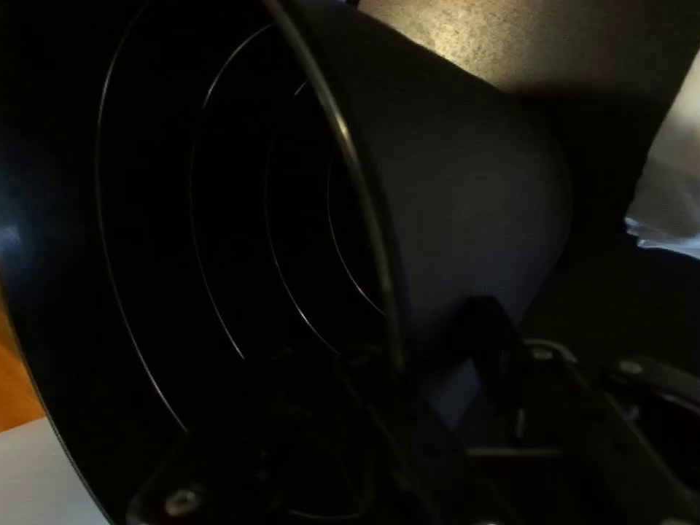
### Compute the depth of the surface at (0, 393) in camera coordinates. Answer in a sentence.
The distance from the camera to the surface at (0, 393) is 2224mm.

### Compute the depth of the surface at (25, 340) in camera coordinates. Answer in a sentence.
The distance from the camera to the surface at (25, 340) is 269mm.

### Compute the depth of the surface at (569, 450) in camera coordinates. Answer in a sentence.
The distance from the camera to the surface at (569, 450) is 93mm.

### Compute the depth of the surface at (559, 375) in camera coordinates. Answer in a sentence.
The distance from the camera to the surface at (559, 375) is 116mm.

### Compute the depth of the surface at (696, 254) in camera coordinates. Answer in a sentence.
The distance from the camera to the surface at (696, 254) is 346mm.

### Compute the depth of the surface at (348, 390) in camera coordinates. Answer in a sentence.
The distance from the camera to the surface at (348, 390) is 112mm.

